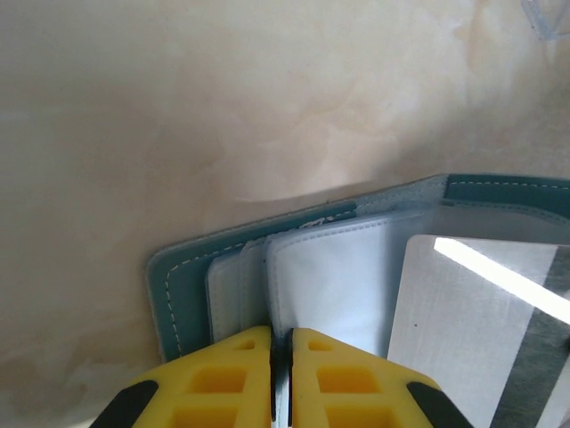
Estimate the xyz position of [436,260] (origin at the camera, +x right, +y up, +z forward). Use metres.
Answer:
(0.043, -0.012, 0.095)

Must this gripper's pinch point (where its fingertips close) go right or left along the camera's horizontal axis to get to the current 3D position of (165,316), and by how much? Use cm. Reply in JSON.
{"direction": "left", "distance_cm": 2.7}

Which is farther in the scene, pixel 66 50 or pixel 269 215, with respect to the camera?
pixel 269 215

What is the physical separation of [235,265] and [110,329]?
1.20 inches

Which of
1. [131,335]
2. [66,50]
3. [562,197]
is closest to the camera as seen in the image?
[66,50]

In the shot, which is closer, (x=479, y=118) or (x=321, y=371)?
(x=321, y=371)

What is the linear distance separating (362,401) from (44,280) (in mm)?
62

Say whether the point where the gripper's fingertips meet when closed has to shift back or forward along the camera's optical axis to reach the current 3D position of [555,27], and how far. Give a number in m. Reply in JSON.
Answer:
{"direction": "forward", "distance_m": 0.032}

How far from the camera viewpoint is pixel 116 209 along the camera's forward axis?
69mm

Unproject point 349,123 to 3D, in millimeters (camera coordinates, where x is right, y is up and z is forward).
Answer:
(18, 24, 92)

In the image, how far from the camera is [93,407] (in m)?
0.080

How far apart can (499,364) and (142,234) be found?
0.100m

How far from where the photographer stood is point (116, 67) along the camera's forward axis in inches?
2.39

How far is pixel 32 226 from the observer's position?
6.2 centimetres

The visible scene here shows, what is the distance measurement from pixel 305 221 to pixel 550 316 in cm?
6.7

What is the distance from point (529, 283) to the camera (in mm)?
88

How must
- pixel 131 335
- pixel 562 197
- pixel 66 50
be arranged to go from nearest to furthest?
1. pixel 66 50
2. pixel 131 335
3. pixel 562 197

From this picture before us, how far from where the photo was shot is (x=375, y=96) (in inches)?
3.68

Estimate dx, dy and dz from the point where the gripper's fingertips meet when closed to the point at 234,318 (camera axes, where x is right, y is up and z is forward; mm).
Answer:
(-12, 10, -9)

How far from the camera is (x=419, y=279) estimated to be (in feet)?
0.323

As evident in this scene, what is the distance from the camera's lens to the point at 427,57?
0.098 meters

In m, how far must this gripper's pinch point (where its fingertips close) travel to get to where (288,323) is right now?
0.010

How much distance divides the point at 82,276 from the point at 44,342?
1.6cm

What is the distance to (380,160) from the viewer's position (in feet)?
0.335

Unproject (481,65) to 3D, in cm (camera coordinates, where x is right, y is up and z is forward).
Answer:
(6.5, 4.9, 11.2)
